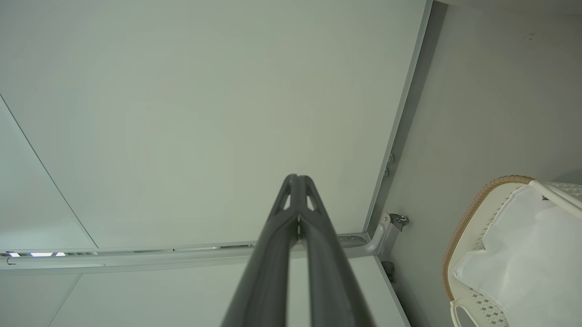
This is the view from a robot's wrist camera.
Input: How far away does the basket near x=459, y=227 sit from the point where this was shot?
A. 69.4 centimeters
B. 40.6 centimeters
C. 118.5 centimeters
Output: B
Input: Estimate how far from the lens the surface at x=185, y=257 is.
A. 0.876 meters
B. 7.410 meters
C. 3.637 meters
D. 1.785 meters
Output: A
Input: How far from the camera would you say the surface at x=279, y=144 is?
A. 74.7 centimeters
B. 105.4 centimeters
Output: A
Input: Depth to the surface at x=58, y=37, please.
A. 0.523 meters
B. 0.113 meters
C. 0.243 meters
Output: A
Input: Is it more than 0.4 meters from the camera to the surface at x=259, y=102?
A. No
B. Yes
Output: B
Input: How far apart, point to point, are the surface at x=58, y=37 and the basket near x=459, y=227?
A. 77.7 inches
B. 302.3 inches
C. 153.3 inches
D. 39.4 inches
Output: D
